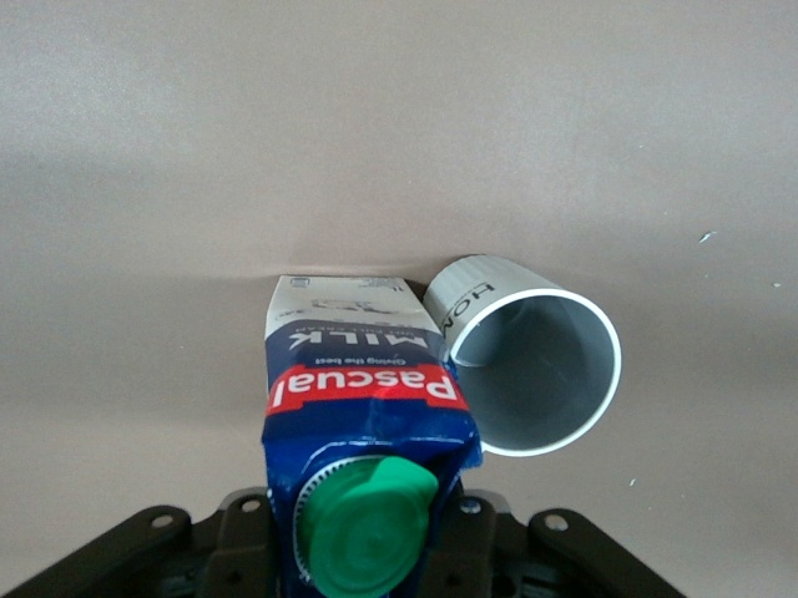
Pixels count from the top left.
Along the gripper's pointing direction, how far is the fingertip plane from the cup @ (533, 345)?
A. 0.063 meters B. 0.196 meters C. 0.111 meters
C. 0.111 meters
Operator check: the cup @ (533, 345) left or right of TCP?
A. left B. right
B. right
